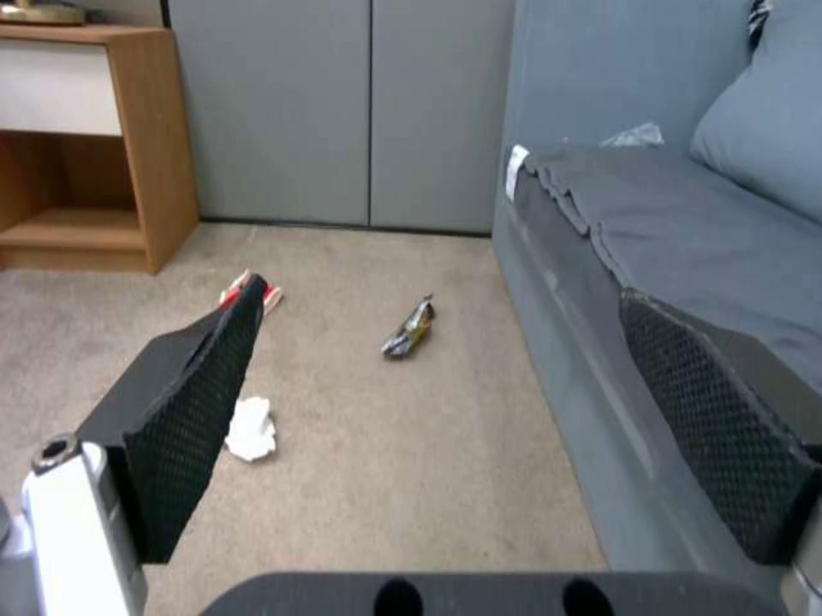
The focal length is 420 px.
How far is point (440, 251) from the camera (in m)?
1.271
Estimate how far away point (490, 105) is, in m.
1.230
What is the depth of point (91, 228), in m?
1.095
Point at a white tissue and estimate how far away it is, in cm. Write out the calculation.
Location: (249, 439)
Endpoints: (250, 398), (250, 461)
Span in pixels = 461 − 398 = 63 px
Real span ≈ 9.7 cm
Depth = focal length × real span / span in pixels = 420 × 9.7 / 63 = 64.7 cm
